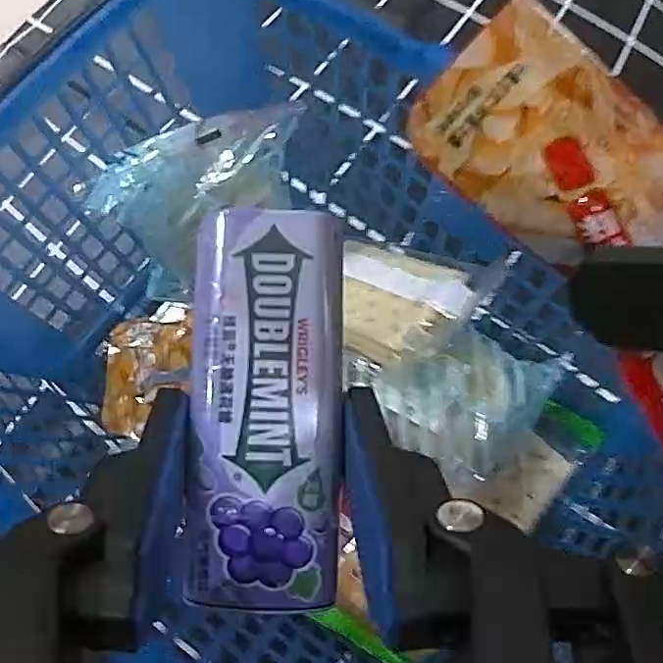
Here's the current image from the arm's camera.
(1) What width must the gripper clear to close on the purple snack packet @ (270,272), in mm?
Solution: About 28 millimeters across.
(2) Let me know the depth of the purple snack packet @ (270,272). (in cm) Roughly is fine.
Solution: About 12 centimeters from the camera.
